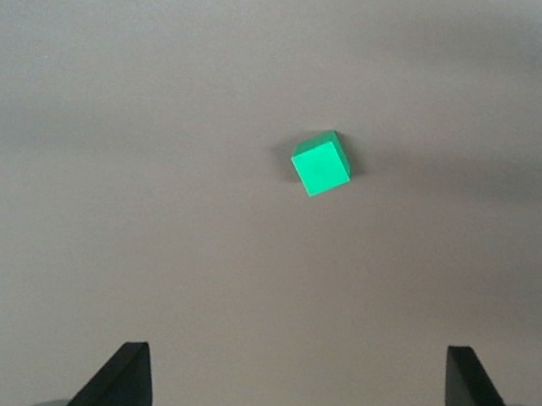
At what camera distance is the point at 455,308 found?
43.9cm

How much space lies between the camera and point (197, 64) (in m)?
0.394

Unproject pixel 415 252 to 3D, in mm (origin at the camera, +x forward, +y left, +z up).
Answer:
(425, -125, -43)

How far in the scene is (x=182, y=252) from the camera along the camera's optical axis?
463 mm

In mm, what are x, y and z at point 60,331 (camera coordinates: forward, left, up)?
(522, 205, -126)

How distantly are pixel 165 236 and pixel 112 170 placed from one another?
0.237 ft

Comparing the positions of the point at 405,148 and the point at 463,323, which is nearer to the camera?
the point at 405,148

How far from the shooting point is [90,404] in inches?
4.85

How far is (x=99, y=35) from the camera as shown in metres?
0.399

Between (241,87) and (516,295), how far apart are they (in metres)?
0.296

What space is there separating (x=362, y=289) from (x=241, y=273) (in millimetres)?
109

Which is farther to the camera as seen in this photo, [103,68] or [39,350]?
[39,350]

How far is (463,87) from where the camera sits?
364 millimetres

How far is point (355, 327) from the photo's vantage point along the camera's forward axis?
465 millimetres

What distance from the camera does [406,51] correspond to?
362 mm

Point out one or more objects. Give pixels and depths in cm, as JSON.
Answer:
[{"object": "green cube", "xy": [322, 164], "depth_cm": 37.4}]

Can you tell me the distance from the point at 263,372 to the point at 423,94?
12.10 inches
